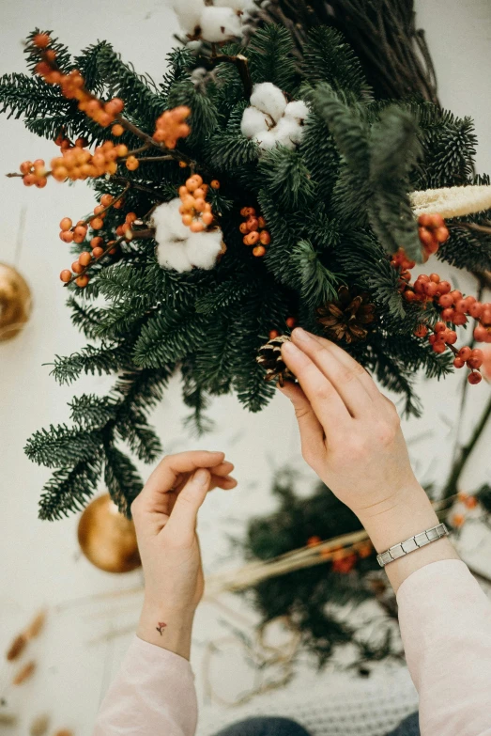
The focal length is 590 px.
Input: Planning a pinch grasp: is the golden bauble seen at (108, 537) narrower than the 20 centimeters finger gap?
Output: Yep.
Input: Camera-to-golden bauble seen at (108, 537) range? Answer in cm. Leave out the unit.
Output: 57.4
